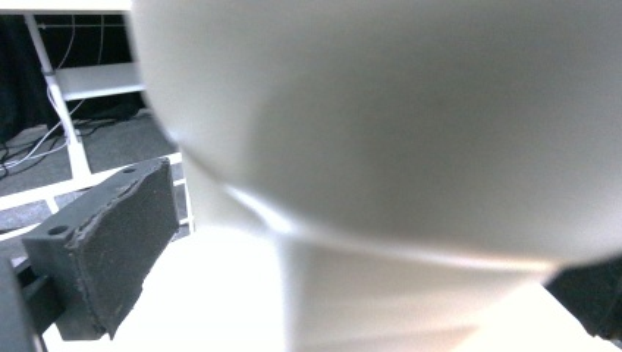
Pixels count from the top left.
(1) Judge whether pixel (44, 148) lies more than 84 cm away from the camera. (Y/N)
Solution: Y.
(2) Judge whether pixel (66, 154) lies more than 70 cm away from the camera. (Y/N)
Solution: Y.
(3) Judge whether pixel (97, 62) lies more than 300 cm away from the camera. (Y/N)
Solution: N.
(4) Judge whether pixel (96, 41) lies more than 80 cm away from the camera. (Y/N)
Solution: Y.
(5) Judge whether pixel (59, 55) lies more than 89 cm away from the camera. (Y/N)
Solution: Y.
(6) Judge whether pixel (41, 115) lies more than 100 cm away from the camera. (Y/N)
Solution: Y.
